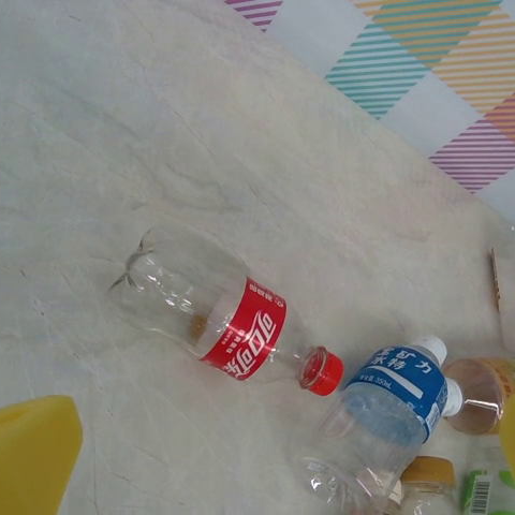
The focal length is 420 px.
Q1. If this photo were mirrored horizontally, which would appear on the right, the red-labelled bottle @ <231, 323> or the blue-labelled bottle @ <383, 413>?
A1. the red-labelled bottle

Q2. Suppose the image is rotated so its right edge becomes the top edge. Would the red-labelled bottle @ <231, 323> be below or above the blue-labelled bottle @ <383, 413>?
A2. below

